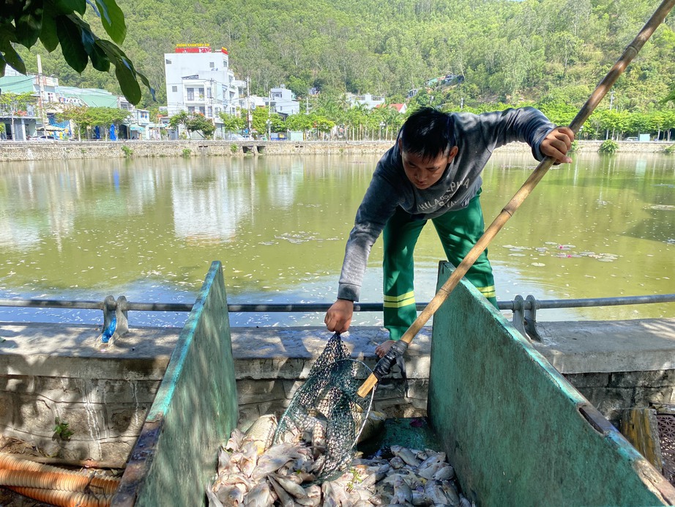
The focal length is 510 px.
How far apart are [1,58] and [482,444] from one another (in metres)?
2.18

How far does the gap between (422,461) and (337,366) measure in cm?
57

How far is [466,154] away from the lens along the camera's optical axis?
2.25 metres

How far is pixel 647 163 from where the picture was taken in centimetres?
3225

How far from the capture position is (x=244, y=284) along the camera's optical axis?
22.3 ft

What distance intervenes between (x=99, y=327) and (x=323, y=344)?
4.02ft

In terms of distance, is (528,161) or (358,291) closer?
(358,291)

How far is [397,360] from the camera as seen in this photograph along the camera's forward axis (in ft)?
8.27

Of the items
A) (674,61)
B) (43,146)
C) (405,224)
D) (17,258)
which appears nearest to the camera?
(405,224)

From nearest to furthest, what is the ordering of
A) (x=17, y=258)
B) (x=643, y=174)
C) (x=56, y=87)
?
(x=17, y=258), (x=643, y=174), (x=56, y=87)

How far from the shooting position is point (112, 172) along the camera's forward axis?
2470cm

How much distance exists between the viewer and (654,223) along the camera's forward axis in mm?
10844

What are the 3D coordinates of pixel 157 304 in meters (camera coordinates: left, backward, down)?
(0.91, -2.56, 0.26)

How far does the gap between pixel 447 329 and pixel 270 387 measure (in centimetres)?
95

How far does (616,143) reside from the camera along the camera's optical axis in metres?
46.7

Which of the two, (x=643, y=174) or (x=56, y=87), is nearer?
(x=643, y=174)

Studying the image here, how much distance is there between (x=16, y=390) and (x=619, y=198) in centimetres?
1602

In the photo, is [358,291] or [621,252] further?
[621,252]

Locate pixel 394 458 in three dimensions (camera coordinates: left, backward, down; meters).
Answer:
(-0.26, -2.30, 0.93)

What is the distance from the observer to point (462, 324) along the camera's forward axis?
6.99ft

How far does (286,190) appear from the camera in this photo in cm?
1742

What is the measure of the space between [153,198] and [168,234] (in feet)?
18.6

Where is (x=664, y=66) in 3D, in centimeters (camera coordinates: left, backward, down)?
(-5008, -7756, -2866)
